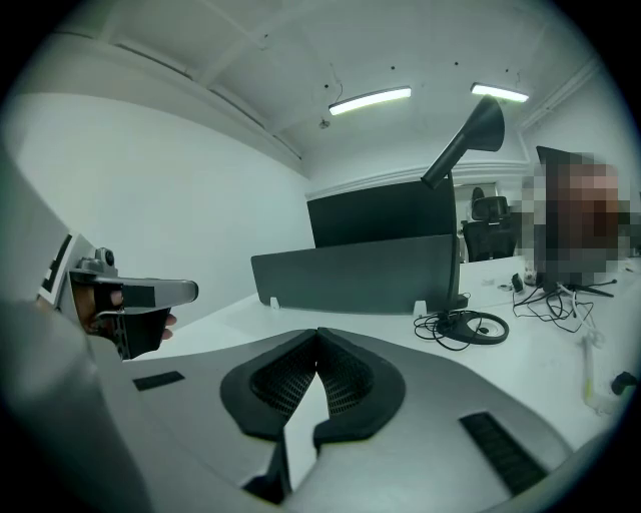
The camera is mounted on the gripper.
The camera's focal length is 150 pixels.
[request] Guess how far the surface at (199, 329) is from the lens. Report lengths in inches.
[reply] Seen from the camera, the surface at (199, 329) lies at a depth of 19.7 inches.
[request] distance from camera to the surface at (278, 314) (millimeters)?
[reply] The distance between the lens and the surface at (278, 314) is 607 millimeters.
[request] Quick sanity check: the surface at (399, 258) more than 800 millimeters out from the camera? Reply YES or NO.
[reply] NO
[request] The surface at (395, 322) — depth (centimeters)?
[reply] The surface at (395, 322) is at a depth of 42.6 centimeters.
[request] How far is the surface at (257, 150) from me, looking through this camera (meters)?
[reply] The distance between the lens and the surface at (257, 150) is 2.020 meters.
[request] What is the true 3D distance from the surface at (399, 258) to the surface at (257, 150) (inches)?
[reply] The distance separating the surface at (399, 258) and the surface at (257, 150) is roughly 101.9 inches.
